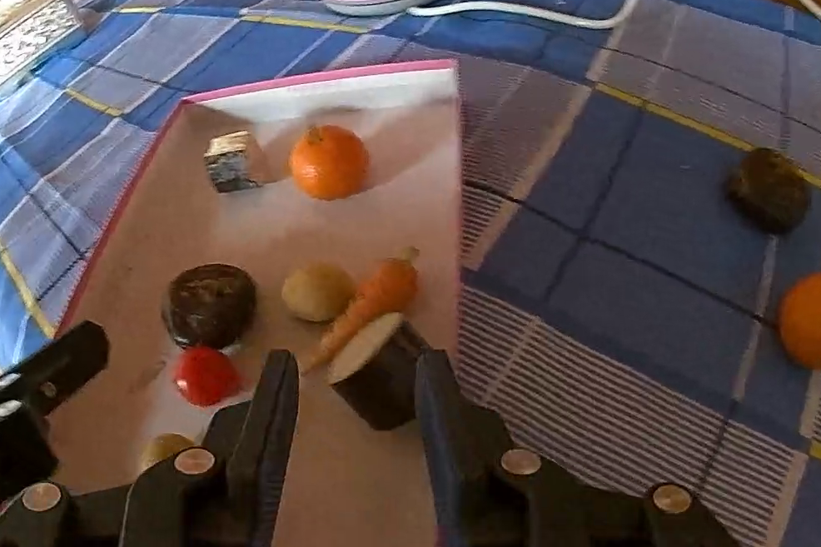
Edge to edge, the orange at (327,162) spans 4.0 centimeters.
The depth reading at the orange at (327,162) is 24.7 centimeters.
